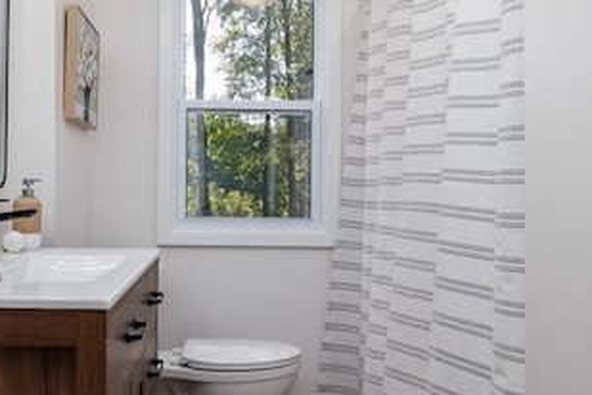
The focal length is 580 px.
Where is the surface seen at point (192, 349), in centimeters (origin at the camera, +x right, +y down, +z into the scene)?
(-41, 60, 224)

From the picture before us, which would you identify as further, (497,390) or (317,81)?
(317,81)

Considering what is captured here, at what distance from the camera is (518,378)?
1.36 m

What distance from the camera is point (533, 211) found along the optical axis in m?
1.21

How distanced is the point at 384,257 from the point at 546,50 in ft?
3.82

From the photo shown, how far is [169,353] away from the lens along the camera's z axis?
2.27 metres

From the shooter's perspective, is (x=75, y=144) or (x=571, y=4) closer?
(x=571, y=4)

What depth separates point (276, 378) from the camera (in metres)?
2.16

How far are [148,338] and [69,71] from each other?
1089 mm

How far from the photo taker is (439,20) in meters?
1.93

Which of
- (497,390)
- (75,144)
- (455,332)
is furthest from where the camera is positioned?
(75,144)

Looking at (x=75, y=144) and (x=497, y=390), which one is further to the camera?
(x=75, y=144)

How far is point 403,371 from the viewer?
2012mm

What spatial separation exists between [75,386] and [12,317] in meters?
0.16

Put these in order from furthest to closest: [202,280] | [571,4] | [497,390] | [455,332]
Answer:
[202,280] → [455,332] → [497,390] → [571,4]

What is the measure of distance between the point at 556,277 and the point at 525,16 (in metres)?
0.52

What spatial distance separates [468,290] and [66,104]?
4.88ft

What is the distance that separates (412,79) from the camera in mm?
2021

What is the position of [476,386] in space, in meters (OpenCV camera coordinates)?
(0.46, 0.50, 1.59)

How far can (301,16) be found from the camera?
2.86m

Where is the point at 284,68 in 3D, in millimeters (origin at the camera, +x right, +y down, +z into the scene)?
(-69, -625, 2846)

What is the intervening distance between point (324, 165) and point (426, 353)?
112 centimetres

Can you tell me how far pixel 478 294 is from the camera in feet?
5.21
